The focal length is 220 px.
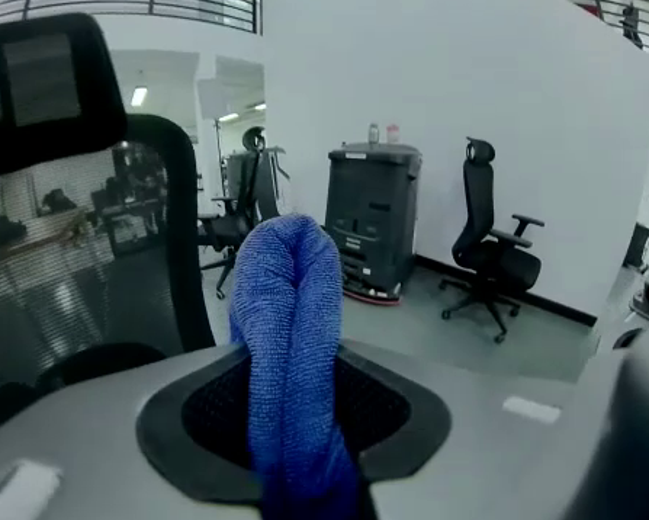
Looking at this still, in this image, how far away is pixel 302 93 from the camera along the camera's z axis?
83.39 inches

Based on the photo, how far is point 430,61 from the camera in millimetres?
1273

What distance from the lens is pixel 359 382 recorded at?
0.286 ft

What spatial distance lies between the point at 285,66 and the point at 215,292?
2795mm

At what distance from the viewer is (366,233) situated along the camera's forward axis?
1409 millimetres

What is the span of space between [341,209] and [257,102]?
3763mm

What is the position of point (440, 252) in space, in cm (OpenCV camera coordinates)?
(100.4, -5.4, 182.8)

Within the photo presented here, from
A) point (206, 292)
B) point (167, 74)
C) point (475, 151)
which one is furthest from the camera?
point (167, 74)

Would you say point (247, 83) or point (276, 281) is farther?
point (247, 83)

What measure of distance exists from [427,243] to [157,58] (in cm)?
363.5

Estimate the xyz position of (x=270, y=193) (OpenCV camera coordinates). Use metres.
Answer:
(-0.599, -0.750, 2.342)

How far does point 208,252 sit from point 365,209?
168.3 centimetres

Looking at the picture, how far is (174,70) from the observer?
1869mm

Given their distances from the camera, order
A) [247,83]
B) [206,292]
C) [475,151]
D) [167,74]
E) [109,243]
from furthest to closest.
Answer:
[247,83], [167,74], [206,292], [475,151], [109,243]

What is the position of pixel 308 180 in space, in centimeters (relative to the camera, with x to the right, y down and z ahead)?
(-17.8, -95.3, 251.9)

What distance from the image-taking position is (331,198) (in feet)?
4.806

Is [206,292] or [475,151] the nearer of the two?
[475,151]

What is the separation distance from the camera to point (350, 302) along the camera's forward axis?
1.567 metres

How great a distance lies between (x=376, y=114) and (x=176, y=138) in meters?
2.038

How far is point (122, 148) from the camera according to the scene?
0.512 ft

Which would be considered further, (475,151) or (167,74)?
(167,74)

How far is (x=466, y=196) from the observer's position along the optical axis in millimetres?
1211

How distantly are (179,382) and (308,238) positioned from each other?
0.085m
